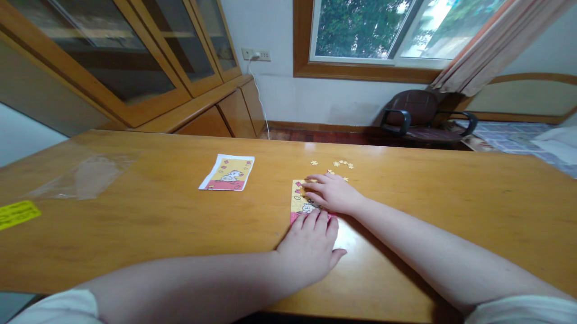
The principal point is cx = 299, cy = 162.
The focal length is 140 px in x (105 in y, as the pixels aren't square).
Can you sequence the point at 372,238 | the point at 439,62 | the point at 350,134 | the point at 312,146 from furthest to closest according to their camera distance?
the point at 350,134 > the point at 439,62 > the point at 312,146 > the point at 372,238

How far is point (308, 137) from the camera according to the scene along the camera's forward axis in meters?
1.832

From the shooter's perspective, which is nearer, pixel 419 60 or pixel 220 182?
pixel 220 182

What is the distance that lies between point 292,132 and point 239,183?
1591 mm

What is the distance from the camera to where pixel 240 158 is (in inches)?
17.00

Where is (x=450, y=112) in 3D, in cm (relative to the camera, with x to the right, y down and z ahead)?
(150.9, -66.3, 141.1)

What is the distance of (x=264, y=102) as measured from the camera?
5.085 feet

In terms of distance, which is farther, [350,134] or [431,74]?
[350,134]

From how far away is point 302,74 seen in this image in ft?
4.302

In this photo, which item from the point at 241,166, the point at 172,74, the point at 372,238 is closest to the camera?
the point at 372,238

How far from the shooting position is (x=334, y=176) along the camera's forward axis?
13.25 inches

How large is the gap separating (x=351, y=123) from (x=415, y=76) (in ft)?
2.396

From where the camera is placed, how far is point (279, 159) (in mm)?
445

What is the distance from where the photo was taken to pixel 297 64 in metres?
1.263

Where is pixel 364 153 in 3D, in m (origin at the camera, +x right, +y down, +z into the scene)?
(0.222, -0.037, 0.482)

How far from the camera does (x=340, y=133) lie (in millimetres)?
1903

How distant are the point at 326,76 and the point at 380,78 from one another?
1.674 feet

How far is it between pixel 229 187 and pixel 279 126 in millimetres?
1613

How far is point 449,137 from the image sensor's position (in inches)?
46.26

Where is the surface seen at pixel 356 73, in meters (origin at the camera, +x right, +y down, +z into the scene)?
(0.521, -1.081, 1.298)

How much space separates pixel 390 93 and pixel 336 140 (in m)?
0.829

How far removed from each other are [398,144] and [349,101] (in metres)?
0.848
